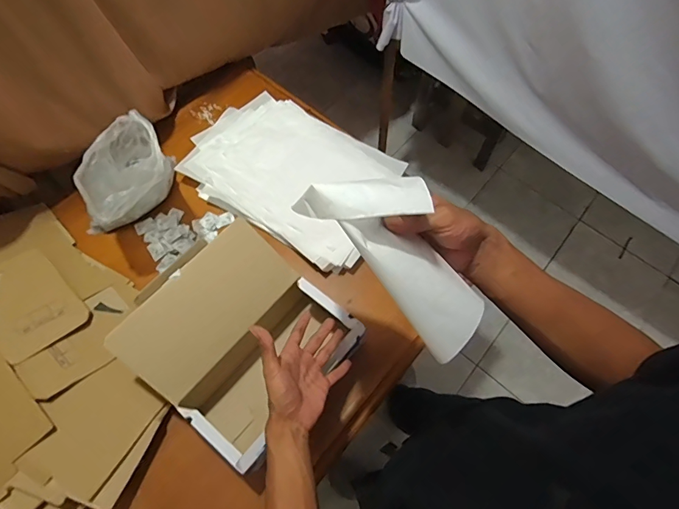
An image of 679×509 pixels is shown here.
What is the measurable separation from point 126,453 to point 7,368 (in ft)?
0.764

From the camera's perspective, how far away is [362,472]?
1364 mm

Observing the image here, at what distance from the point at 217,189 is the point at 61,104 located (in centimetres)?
30.2

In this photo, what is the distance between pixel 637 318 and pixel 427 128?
112.0 centimetres

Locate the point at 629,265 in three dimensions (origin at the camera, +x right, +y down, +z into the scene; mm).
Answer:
(1119, 41, 1586)

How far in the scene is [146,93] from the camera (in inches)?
32.54

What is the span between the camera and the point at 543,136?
1031mm

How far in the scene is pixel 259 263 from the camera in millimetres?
696

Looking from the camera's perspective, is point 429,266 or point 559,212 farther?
point 559,212

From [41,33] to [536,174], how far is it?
170.1 centimetres

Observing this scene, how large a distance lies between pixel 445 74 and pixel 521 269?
0.813 metres

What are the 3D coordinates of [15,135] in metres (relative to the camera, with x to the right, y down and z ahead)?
(-0.568, -0.209, 0.745)

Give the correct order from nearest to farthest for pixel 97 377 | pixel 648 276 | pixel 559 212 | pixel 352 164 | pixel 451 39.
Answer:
pixel 97 377, pixel 352 164, pixel 451 39, pixel 648 276, pixel 559 212

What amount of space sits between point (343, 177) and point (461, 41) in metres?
0.467

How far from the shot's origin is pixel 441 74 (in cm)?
108.3

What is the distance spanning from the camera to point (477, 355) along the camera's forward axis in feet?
4.836

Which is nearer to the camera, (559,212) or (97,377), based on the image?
(97,377)

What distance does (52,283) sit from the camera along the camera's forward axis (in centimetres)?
77.1

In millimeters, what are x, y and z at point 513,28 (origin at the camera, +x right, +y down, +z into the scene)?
(382, -494, 907)

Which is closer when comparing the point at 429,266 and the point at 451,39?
the point at 429,266

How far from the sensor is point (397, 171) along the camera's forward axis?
914 millimetres

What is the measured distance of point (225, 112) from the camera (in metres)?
0.965

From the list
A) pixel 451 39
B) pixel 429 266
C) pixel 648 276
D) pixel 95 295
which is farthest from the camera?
pixel 648 276
